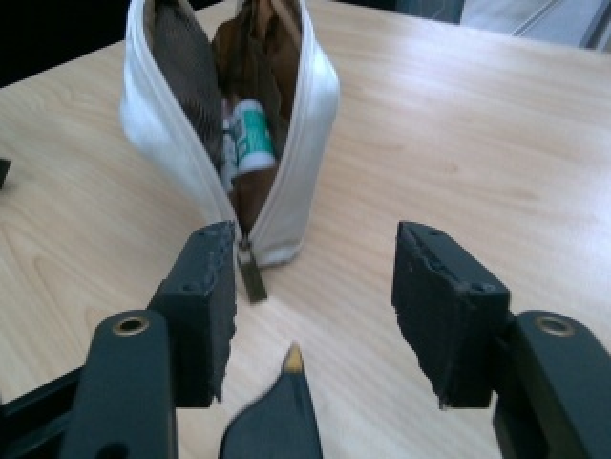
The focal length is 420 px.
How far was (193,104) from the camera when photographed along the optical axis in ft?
0.692

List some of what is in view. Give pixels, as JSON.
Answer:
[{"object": "green-banded tube", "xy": [254, 134]}]

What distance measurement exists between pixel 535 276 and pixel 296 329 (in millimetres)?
127

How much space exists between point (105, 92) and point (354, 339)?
339 millimetres

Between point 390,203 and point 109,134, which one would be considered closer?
point 390,203

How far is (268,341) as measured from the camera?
7.72 inches

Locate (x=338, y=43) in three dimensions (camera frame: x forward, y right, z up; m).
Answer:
(0.447, 0.035, 0.200)

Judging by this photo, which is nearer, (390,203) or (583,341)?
(583,341)

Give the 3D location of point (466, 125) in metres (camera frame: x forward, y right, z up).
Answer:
(0.323, 0.122, 0.079)

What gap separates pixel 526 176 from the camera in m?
0.277

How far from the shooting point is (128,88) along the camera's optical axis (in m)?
0.167

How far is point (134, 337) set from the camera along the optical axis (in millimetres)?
63

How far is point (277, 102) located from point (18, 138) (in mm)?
239

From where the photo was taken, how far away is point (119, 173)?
293mm

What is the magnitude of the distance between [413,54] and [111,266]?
0.347 m

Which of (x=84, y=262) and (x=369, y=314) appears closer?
(x=369, y=314)

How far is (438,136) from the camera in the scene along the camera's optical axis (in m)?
0.313

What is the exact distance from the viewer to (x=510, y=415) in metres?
0.069
